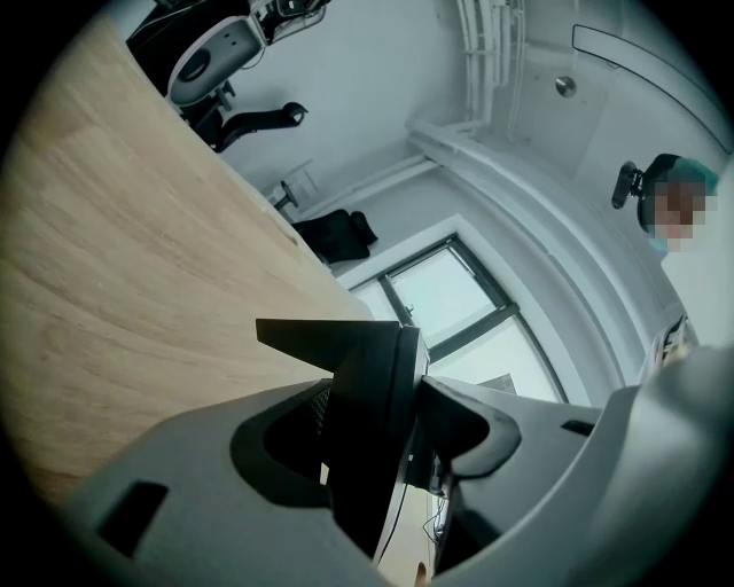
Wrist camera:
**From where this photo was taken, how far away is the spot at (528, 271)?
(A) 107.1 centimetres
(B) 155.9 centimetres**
A

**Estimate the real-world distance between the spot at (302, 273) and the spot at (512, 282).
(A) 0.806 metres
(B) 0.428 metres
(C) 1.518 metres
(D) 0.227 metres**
C

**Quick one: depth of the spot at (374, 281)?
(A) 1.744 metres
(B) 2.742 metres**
A

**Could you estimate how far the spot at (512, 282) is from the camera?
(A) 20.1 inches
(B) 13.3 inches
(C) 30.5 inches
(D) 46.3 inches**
D

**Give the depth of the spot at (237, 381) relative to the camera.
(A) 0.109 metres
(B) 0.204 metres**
A

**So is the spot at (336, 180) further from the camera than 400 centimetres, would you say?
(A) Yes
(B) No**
B

